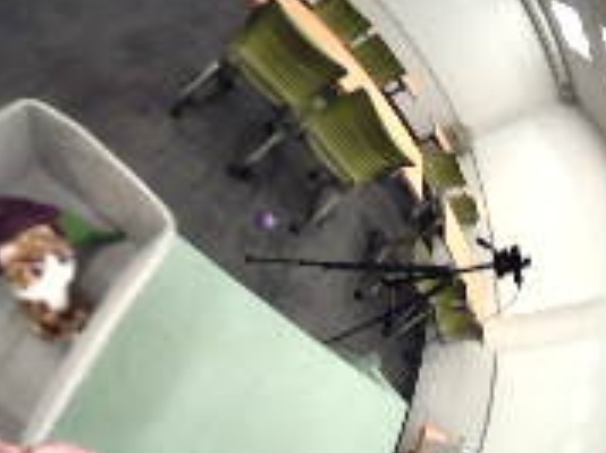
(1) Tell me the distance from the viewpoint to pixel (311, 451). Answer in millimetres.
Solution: 445 mm
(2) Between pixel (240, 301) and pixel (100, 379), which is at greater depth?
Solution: Pixel (240, 301)
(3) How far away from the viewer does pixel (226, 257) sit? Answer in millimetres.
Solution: 1178 mm
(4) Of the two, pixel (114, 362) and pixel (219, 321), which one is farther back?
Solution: Pixel (219, 321)
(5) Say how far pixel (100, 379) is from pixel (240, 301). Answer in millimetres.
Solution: 274 mm
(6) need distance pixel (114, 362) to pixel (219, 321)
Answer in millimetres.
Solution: 189 mm
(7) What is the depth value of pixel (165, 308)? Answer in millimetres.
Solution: 362 mm
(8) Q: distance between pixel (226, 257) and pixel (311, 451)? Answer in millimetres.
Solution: 909 mm
